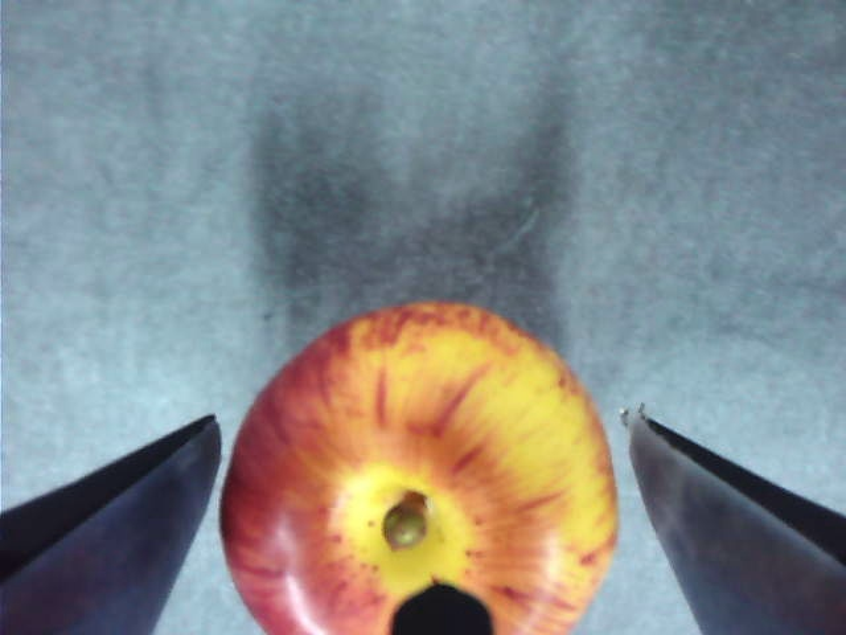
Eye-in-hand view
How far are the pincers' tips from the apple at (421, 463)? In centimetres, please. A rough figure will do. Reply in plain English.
The fingertips are 4 cm from the apple at (421, 463).
